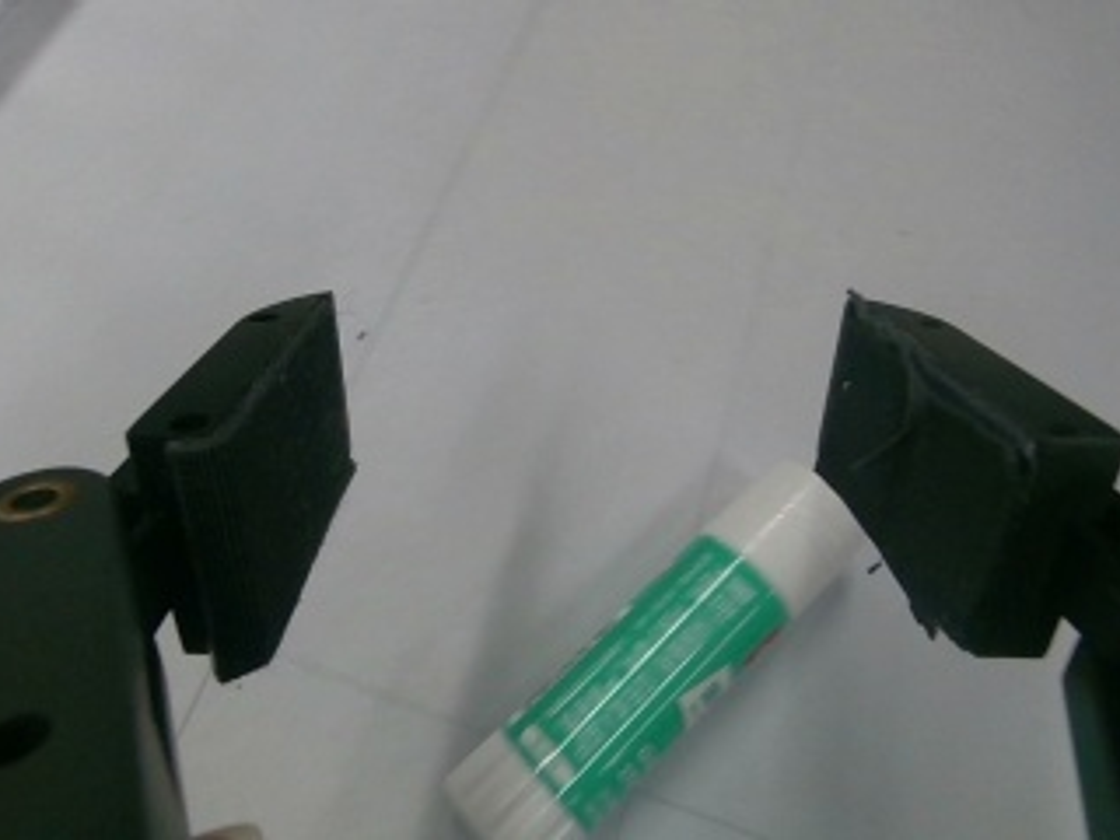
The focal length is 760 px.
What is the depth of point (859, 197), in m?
0.216
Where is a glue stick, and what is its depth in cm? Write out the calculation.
Pixel: (652, 673)
Edge pixels: (615, 624), (704, 713)
Size in pixels = sqrt((704 - 615)**2 + (713 - 624)**2) = 126 px
Physical size ~ 2.3 cm
Depth = focal length * physical size / size in pixels = 760 * 2.3 / 126 = 13.9 cm
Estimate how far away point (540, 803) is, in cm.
13.2
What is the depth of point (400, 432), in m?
0.187
